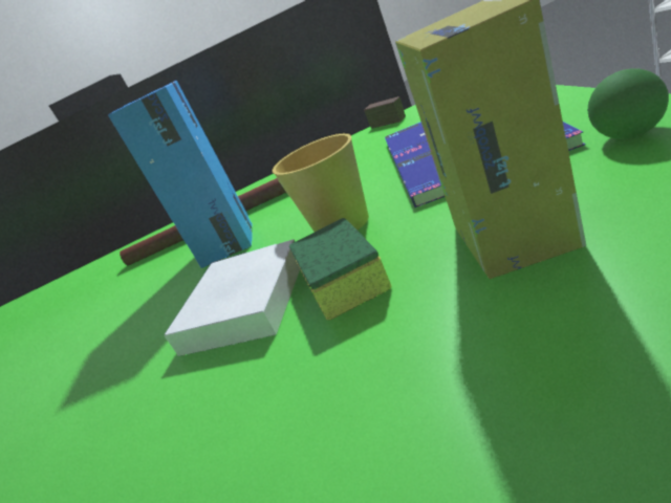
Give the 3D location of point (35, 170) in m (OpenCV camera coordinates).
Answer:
(-0.675, -0.183, 1.024)

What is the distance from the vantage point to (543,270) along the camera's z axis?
32.1cm

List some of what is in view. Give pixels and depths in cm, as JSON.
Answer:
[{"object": "box", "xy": [236, 301], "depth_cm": 39.6}, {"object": "sponge", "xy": [340, 267], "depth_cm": 35.2}, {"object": "block", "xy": [385, 112], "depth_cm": 76.0}]

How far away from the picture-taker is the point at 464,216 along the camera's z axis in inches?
13.12

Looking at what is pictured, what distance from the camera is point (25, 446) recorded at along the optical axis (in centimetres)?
37.5

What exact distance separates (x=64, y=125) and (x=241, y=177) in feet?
1.325

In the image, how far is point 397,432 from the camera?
254 mm

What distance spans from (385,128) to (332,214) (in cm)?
34.6

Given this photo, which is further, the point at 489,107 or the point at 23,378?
the point at 23,378

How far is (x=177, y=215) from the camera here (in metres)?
0.527

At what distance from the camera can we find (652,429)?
208 mm

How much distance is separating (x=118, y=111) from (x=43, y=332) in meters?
0.311

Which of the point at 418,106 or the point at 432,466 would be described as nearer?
the point at 432,466

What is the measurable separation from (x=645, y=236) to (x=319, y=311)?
22.6 centimetres

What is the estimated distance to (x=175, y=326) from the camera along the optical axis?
40.0cm

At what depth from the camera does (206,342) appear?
1.282ft

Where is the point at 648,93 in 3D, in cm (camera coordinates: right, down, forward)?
(24.5, -12.4, 39.1)

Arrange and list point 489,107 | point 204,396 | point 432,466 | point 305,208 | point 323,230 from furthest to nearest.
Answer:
point 305,208 > point 323,230 > point 204,396 > point 489,107 > point 432,466
